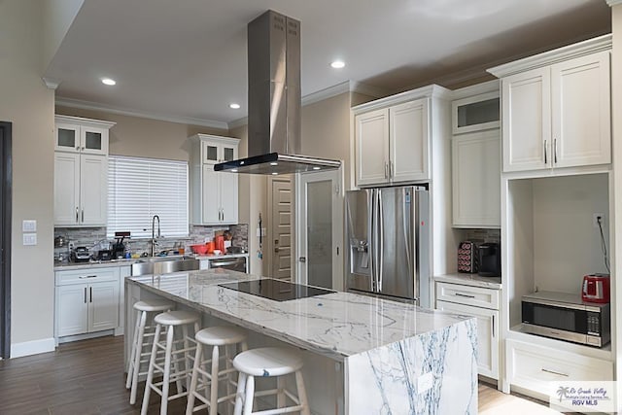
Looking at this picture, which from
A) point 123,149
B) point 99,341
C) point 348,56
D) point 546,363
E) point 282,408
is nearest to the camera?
point 282,408

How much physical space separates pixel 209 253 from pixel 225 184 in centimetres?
106

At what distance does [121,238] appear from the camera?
18.2 feet

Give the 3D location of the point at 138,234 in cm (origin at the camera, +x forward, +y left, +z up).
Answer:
(586, 243, -38)

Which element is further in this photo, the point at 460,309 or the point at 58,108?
the point at 58,108

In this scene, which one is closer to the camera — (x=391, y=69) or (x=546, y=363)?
(x=546, y=363)

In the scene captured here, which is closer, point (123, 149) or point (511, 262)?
point (511, 262)

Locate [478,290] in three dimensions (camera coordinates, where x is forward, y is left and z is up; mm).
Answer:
(3506, -1411, -695)

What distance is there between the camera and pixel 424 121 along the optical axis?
154 inches

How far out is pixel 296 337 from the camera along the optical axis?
1.80 m

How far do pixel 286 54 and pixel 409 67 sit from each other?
1612 mm

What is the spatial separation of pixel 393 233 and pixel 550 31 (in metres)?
2.12

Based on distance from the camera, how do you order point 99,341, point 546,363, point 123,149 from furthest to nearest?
point 123,149
point 99,341
point 546,363

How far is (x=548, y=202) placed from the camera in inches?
142

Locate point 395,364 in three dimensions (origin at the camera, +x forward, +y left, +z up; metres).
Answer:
(1.74, -0.35, -0.66)

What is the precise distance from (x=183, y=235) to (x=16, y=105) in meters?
2.66

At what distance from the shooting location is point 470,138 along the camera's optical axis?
386cm

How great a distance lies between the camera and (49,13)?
4.13m

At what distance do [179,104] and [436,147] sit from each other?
3.38 metres

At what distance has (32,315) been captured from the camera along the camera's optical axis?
4352 mm

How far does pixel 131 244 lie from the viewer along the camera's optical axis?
5.79 m

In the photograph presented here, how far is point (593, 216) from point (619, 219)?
65 cm

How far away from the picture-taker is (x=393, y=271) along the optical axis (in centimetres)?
397
